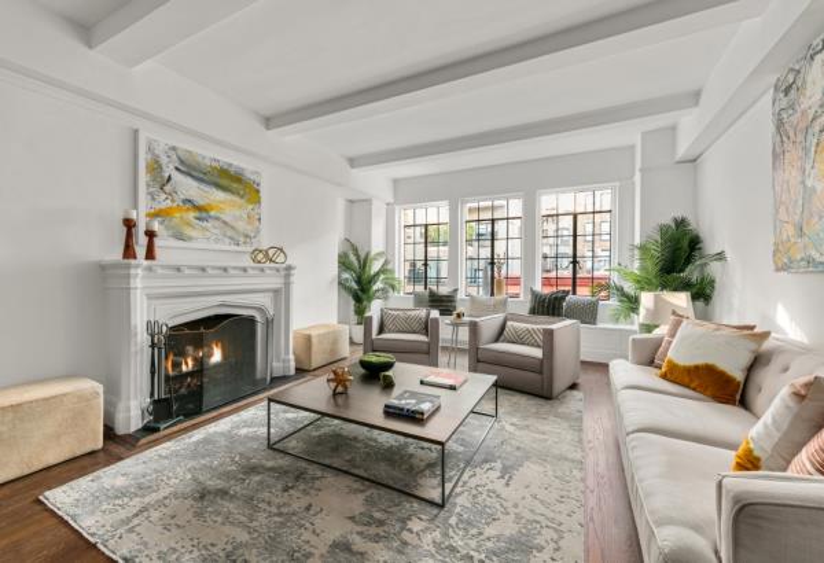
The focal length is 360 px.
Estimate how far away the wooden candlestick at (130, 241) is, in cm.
271.7
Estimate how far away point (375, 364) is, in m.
2.699
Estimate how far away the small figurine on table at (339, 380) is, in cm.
237.7
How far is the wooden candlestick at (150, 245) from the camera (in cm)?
288.5
